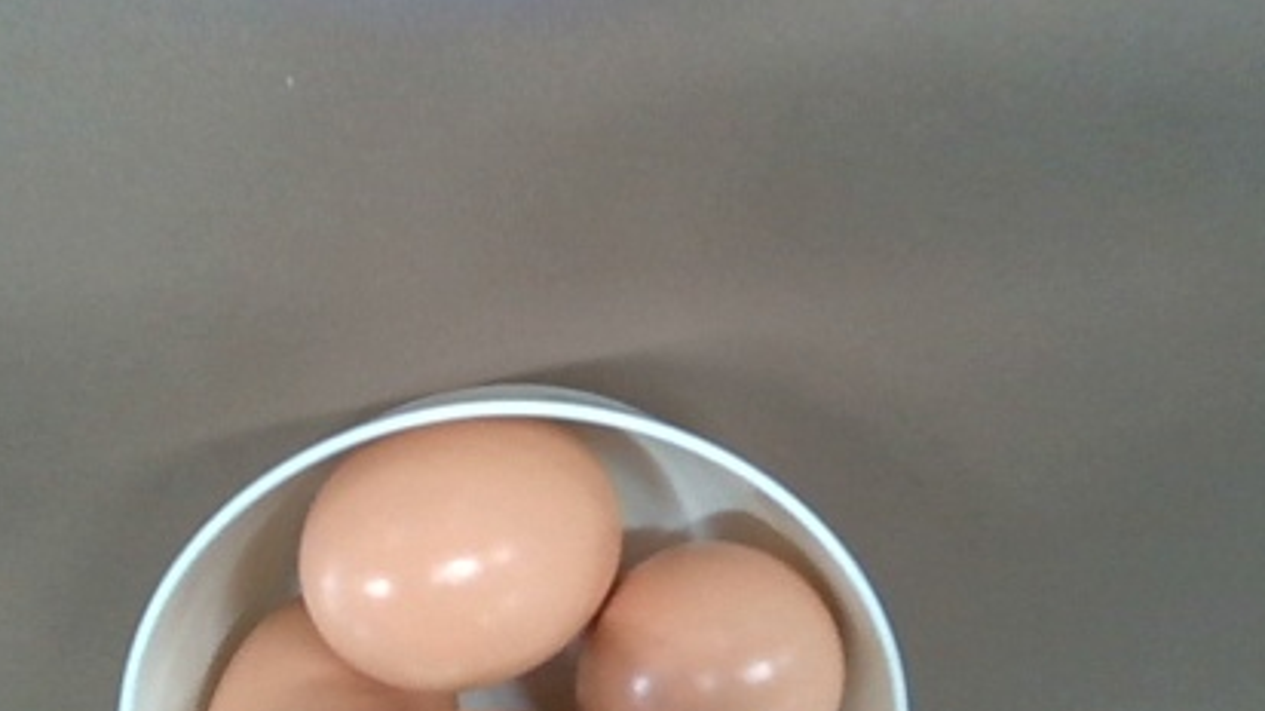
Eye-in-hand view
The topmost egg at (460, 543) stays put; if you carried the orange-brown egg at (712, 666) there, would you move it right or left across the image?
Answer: left
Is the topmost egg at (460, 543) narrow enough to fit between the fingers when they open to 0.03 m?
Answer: no
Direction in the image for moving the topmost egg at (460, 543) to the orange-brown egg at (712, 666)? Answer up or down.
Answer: down
